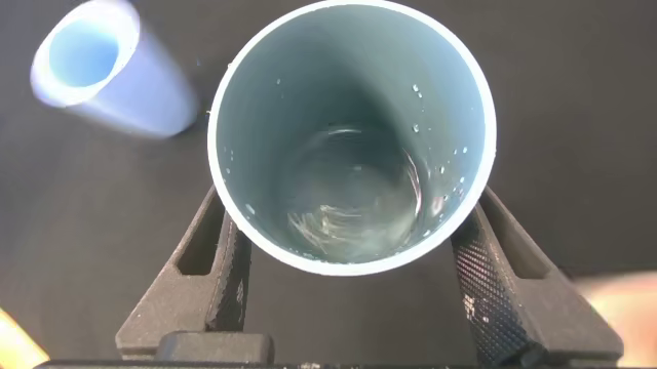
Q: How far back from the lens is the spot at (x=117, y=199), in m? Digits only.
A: 0.322
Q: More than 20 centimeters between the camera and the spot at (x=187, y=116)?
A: yes
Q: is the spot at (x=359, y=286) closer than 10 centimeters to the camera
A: no
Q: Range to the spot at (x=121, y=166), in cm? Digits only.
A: 33.1
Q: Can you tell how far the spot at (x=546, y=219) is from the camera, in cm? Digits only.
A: 25.1
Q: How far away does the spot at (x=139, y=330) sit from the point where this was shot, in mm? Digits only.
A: 74
